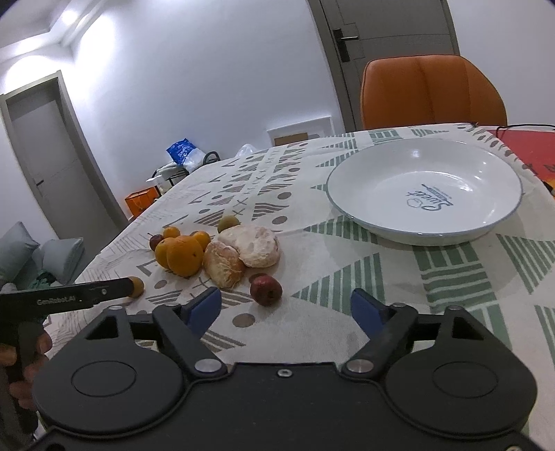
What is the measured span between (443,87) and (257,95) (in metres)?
1.325

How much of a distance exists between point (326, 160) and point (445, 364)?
38.8cm

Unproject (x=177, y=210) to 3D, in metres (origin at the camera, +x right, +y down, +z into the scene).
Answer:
(-0.192, -0.034, 0.438)

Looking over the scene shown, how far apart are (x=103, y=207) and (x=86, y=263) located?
1.415 metres

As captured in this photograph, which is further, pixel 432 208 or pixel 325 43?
pixel 325 43

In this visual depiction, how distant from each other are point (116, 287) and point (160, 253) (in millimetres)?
78

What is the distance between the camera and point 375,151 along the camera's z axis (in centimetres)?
30.7

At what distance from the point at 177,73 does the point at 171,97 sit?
215mm

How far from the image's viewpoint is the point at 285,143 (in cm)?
173.1

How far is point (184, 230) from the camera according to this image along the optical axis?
1.166 ft

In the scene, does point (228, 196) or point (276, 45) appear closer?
point (228, 196)

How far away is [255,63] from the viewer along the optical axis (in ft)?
4.866

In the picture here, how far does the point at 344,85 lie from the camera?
144.3 centimetres

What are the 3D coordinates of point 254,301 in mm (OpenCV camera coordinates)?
(-25, 60, 209)

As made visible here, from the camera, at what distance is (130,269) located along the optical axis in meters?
0.315

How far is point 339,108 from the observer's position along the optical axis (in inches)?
60.78

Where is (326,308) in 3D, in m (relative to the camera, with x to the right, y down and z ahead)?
(0.030, 0.058, 0.182)

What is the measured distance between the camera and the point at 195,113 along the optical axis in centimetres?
179.8

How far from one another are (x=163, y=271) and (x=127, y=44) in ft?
7.747

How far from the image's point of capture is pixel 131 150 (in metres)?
2.141

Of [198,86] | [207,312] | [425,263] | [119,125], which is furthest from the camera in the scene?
[119,125]

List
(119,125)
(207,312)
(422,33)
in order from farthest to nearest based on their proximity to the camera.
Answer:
(119,125)
(422,33)
(207,312)
